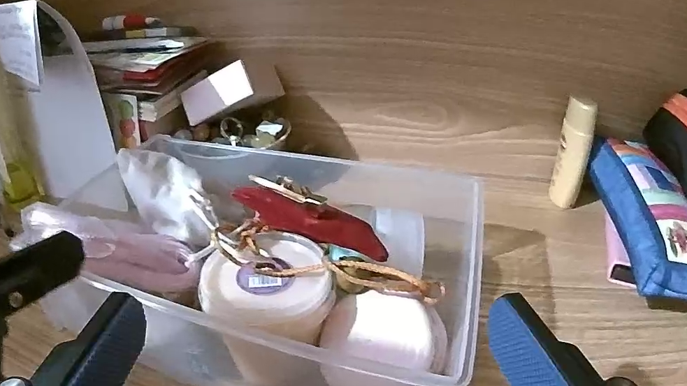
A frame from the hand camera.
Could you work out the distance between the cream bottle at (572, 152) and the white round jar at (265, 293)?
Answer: approximately 28.6 centimeters
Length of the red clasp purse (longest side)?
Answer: approximately 7.7 centimeters
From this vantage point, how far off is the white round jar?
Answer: approximately 19.9 centimeters
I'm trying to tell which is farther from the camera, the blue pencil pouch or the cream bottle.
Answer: the cream bottle
